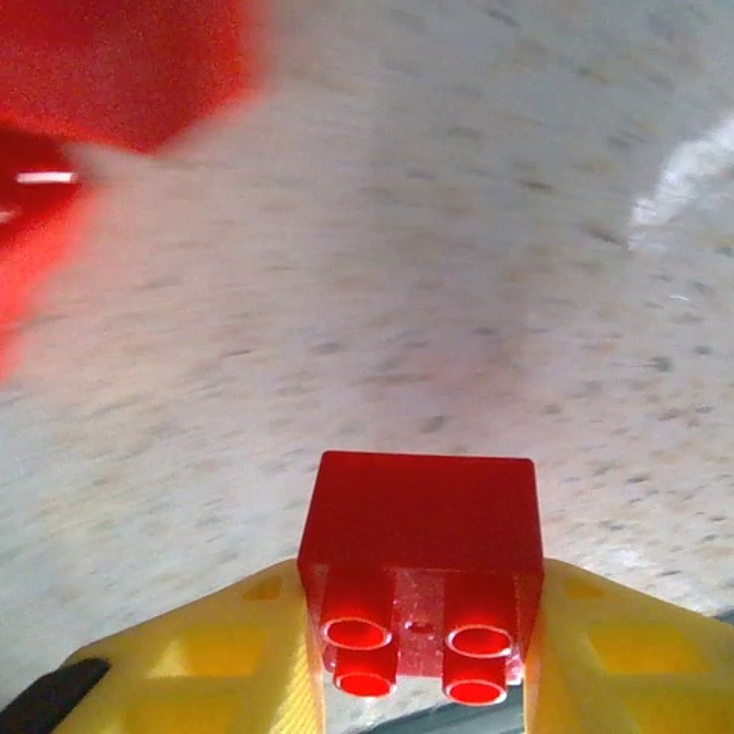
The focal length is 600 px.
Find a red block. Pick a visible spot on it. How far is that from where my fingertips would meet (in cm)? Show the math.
Where the fingertips would meet: at (425, 595), depth ~ 9.3 cm
Red block: at (422, 551), depth ~ 8.2 cm
Forward = object depth - fingertip depth = 8.2 - 9.3 = -1.1 cm
Right of the fingertips ~ -0.1 cm
Down from the fingertips ~ -1.0 cm
Total distance = sqrt(forward**2 + right**2 + down**2) = sqrt((-1.1)**2 + (-0.1)**2 + (-1.0)**2) = 1.5 cm
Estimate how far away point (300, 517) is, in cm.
16.1
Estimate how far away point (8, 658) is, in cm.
26.0
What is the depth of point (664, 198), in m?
0.094
